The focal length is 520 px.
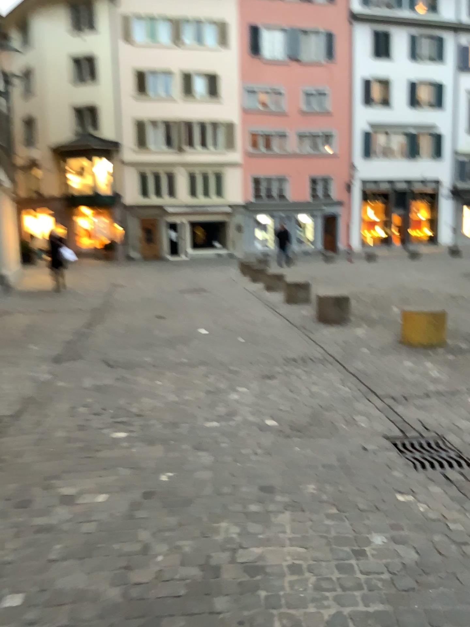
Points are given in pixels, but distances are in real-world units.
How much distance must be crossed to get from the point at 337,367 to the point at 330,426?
135cm

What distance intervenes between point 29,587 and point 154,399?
7.19 ft

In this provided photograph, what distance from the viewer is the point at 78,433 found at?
354cm

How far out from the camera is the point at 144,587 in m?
1.94

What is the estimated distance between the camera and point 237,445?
3238 mm

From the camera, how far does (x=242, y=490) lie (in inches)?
105

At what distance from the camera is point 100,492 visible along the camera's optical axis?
2719 millimetres

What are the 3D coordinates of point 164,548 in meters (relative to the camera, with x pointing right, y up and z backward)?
(-0.29, -1.02, -2.19)

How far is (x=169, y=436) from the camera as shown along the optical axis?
11.2 feet

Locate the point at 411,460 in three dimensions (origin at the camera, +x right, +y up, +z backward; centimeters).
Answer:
(102, -89, -302)

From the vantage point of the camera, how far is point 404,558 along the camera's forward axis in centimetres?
209

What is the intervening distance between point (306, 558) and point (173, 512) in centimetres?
70

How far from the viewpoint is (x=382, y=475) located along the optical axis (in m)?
2.83

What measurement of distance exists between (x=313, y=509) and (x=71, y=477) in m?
1.36

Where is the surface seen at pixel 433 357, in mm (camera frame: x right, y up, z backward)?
(1900, -486, -4977)

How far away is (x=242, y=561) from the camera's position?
2084 millimetres
